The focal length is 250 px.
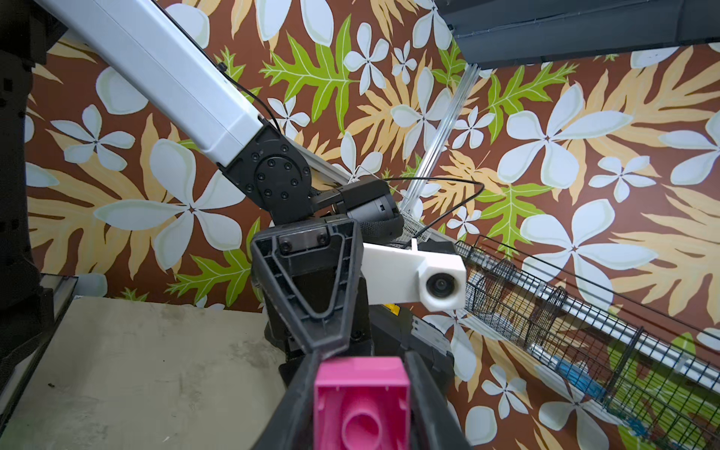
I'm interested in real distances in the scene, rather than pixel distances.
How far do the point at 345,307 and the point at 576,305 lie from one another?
60.9cm

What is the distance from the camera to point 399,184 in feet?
2.892

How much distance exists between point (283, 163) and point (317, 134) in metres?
0.453

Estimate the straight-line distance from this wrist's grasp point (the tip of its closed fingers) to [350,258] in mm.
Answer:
51

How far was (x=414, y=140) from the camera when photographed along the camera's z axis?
0.844m

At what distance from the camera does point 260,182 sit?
0.717 ft

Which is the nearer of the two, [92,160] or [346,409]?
[346,409]

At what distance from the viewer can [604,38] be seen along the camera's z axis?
22.89 inches

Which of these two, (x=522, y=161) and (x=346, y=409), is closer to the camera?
(x=346, y=409)

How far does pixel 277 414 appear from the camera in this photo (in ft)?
0.217

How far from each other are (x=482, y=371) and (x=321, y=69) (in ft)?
2.565

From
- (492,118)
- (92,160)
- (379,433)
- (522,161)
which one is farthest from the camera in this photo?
(492,118)

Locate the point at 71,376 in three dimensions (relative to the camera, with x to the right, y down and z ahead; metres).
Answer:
(-0.382, 0.190, 0.335)

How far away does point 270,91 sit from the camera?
54.9 centimetres

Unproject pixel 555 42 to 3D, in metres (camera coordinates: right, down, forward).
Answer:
(0.505, -0.435, 0.647)

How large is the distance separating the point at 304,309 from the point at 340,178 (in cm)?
60.2

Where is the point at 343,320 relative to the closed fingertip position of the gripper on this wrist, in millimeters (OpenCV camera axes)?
(-7, -15, 6)

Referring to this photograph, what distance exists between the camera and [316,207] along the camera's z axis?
236mm

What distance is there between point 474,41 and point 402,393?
37.94 inches

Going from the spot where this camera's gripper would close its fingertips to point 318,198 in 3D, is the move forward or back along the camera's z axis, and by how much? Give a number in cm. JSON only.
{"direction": "forward", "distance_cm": 15.3}

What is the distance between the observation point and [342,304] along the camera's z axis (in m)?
0.110

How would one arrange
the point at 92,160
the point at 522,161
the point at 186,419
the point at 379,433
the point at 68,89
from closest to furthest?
the point at 379,433 < the point at 186,419 < the point at 68,89 < the point at 92,160 < the point at 522,161

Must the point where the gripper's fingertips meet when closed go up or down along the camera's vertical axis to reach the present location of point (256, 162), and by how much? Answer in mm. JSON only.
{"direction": "up", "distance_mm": 100}

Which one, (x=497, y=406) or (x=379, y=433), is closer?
(x=379, y=433)

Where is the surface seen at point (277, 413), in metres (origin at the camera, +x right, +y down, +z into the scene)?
(-0.021, 0.047, 0.067)

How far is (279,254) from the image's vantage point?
5.61 inches

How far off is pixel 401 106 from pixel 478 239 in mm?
428
